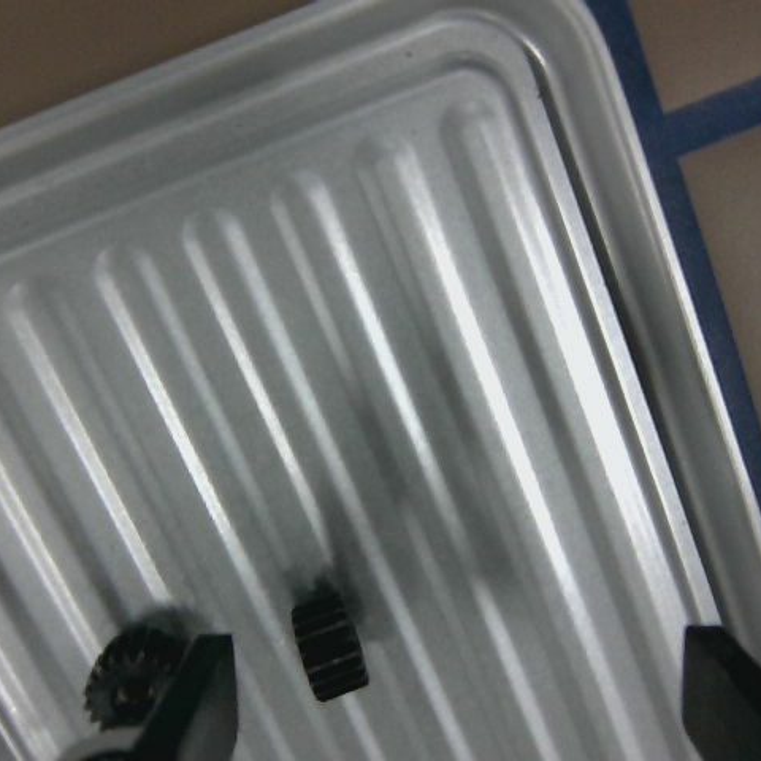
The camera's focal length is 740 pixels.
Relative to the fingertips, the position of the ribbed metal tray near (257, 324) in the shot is higher.
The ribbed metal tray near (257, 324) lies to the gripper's left.
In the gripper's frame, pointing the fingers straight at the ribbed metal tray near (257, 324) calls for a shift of 43 mm left and 69 mm up.
